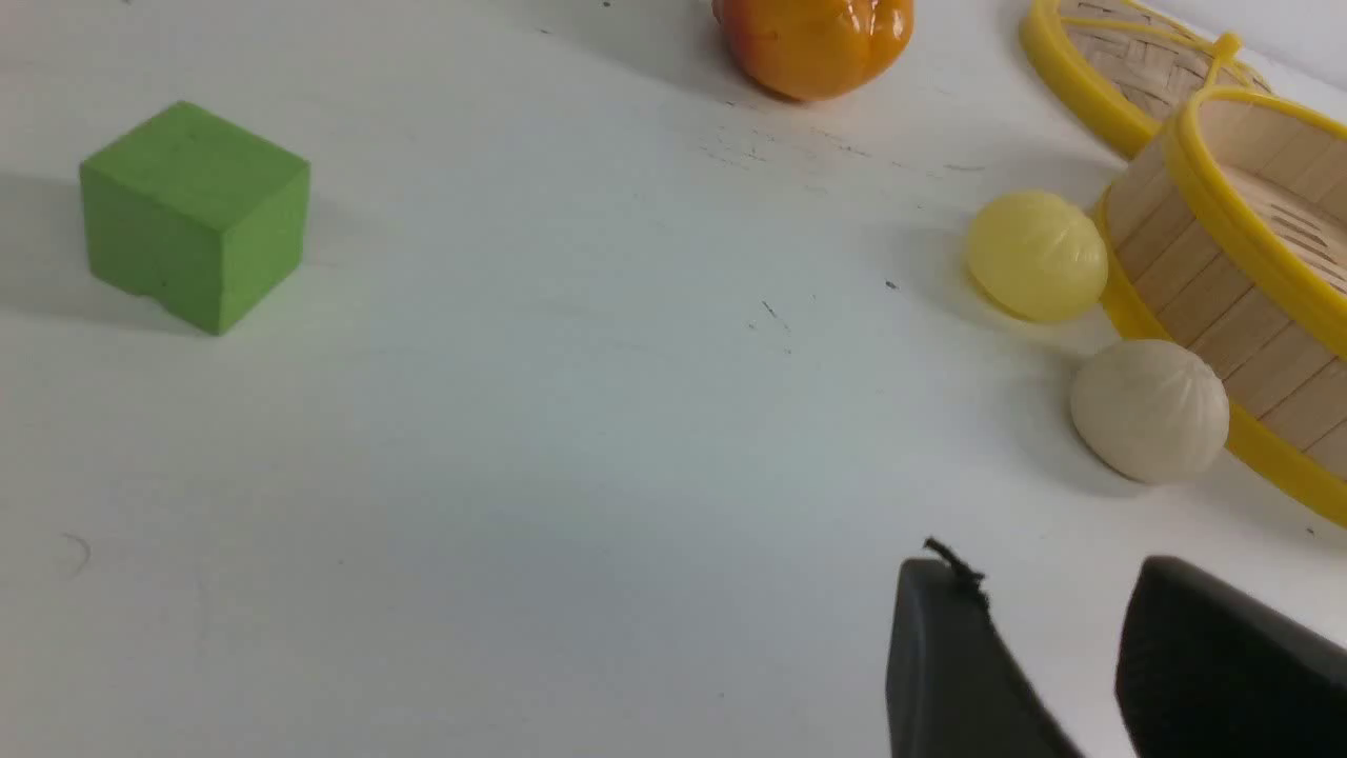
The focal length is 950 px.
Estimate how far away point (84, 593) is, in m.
0.182
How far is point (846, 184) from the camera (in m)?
0.389
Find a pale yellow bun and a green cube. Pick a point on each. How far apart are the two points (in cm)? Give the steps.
Pale yellow bun: at (1038, 257), depth ≈ 34.9 cm
Green cube: at (194, 214), depth ≈ 21.0 cm
Gap across the image ≈ 23.8 cm
Depth gap = 34.9 − 21.0 = 13.9 cm
Total distance = √(gap across the image² + depth gap²) = √(23.8² + 13.9²) = 27.6 cm
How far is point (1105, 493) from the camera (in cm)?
31.6
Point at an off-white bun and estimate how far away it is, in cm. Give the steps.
Location: (1149, 410)
Opposite edges: (1148, 340), (1148, 484)
Span in pixels = 484 − 340 = 144 px
Actual span ≈ 4.9 cm
Distance = focal length × actual span / span in pixels = 950 × 4.9 / 144 = 32.3 cm
